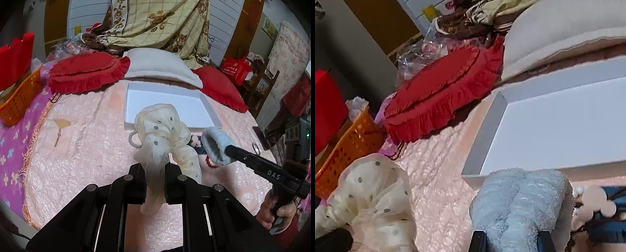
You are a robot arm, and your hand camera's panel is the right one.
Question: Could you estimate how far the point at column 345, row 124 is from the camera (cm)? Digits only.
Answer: 70.4

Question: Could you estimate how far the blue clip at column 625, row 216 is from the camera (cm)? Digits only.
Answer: 19.7

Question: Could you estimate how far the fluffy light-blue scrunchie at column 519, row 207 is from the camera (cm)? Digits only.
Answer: 12.5

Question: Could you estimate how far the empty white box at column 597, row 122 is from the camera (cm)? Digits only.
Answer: 32.9

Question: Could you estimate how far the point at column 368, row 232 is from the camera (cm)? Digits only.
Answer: 16.9

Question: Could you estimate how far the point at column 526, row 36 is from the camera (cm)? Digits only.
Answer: 51.8

